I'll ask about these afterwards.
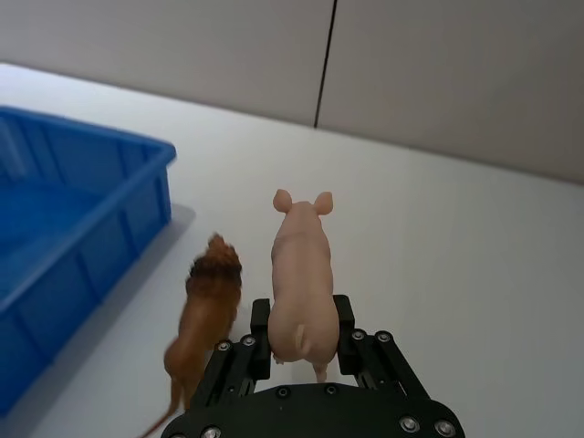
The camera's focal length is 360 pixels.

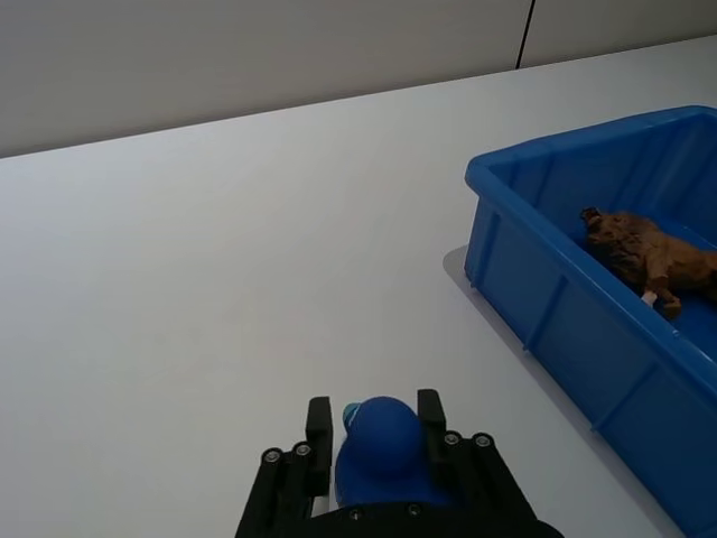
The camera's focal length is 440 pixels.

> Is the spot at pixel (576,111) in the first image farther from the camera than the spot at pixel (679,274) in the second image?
Yes
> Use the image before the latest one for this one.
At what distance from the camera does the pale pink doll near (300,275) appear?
Approximately 0.162 m
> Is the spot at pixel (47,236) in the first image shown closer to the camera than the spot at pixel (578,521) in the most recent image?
No
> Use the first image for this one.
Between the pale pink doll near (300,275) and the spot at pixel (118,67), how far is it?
Approximately 0.515 m
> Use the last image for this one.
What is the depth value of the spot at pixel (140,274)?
Approximately 0.241 m
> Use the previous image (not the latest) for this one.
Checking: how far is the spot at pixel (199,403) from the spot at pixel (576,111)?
Approximately 0.506 m
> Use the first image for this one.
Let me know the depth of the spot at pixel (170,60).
Approximately 0.505 m
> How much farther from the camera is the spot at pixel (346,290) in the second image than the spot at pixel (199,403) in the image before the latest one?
0.127 m
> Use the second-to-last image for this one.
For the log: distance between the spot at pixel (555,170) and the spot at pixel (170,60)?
Approximately 0.541 m
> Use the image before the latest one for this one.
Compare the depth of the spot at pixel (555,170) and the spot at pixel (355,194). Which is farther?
The spot at pixel (555,170)
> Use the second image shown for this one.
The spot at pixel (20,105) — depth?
Approximately 0.306 m
